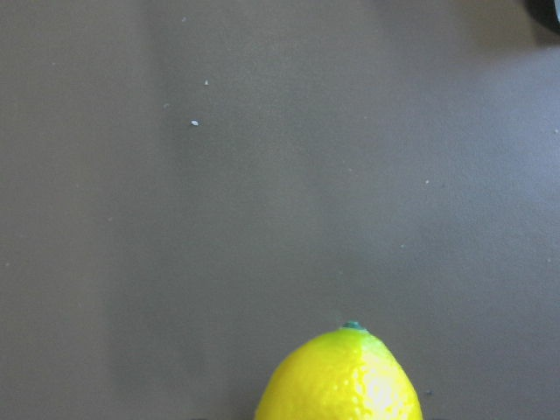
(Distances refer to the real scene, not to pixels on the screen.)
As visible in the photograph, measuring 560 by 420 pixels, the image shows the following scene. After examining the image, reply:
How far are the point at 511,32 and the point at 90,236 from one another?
0.239 m

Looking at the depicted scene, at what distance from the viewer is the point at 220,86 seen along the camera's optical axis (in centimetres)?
21.5

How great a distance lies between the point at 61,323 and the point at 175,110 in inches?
4.70

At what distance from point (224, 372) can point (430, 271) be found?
10.4 cm

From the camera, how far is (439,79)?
0.676 feet

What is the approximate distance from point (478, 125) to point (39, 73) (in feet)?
0.777

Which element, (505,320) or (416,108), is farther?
(416,108)

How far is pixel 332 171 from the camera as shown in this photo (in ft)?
0.655

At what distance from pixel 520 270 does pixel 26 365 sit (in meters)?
0.232

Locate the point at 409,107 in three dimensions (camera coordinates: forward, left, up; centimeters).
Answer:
(20.4, -6.5, 5.1)

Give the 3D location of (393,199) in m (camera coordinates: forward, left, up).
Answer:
(0.194, -0.054, 0.004)

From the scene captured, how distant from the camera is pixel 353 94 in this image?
208 millimetres

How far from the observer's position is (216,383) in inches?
7.13

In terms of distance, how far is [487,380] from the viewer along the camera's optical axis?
0.173 metres

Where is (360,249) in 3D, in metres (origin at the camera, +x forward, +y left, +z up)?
(0.190, -0.037, -0.019)

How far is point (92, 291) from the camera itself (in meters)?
0.195

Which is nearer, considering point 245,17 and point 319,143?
point 319,143

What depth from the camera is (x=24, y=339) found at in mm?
193

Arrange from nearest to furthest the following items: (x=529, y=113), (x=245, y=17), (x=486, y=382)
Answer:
(x=486, y=382) < (x=529, y=113) < (x=245, y=17)

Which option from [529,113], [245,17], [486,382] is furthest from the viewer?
[245,17]

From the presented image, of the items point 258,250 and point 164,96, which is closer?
point 258,250

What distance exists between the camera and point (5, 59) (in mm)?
231

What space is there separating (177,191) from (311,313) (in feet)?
0.294
